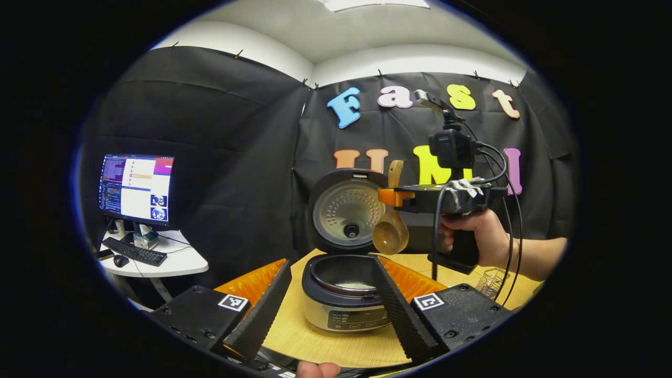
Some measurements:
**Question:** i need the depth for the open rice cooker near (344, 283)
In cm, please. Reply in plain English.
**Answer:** From the viewpoint of this photo, the open rice cooker near (344, 283) is 38.0 centimetres away.

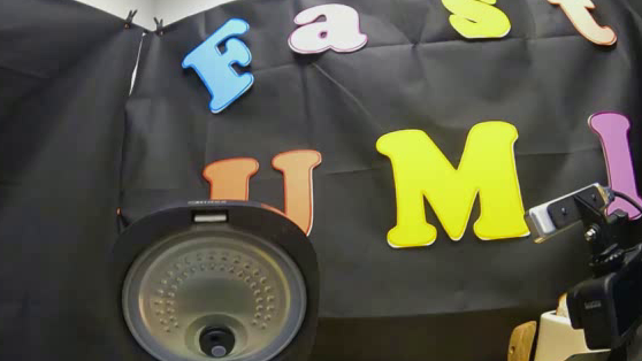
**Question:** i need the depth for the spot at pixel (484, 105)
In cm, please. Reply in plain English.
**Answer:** From the viewpoint of this photo, the spot at pixel (484, 105) is 78.9 centimetres away.

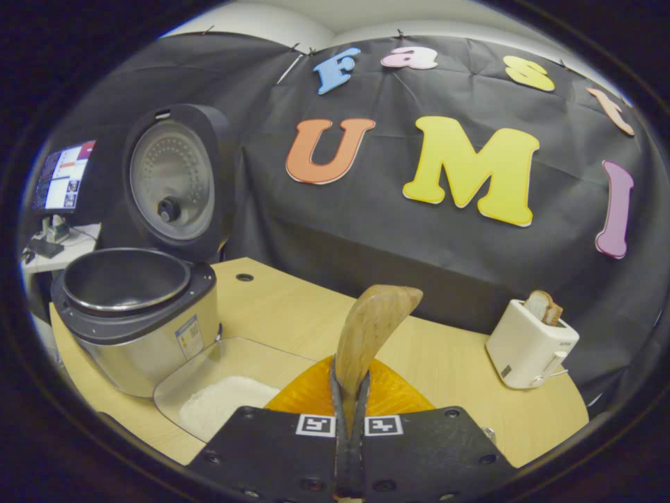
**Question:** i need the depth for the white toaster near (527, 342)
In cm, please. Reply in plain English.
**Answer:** From the viewpoint of this photo, the white toaster near (527, 342) is 27.1 centimetres away.

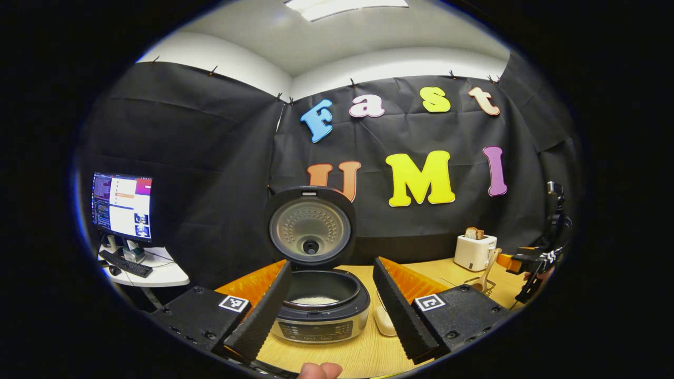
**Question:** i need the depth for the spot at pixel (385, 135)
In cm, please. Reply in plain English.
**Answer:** From the viewpoint of this photo, the spot at pixel (385, 135) is 81.4 centimetres away.

